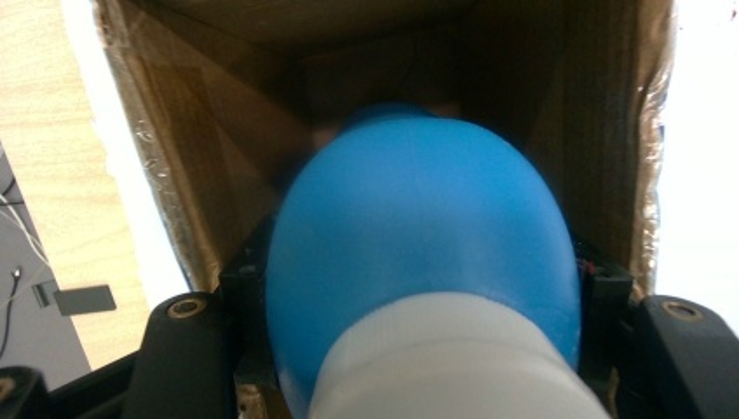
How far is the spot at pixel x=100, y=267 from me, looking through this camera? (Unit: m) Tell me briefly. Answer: Maybe 0.293 m.
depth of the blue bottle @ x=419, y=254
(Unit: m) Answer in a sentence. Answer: The depth is 0.064 m.
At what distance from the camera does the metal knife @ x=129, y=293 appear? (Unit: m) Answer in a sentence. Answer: I can't spot any metal knife.
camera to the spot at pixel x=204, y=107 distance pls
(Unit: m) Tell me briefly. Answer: Maybe 0.102 m.
